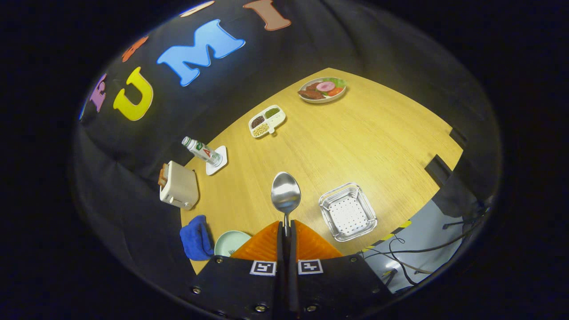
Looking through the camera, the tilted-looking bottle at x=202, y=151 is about 0.53 metres away.
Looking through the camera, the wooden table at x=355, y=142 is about 0.38 metres away.
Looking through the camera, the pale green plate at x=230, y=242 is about 0.36 metres away.
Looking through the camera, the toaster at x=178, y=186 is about 0.48 metres away.
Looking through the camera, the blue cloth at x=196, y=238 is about 0.36 metres away.
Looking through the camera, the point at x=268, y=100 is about 0.73 metres away.
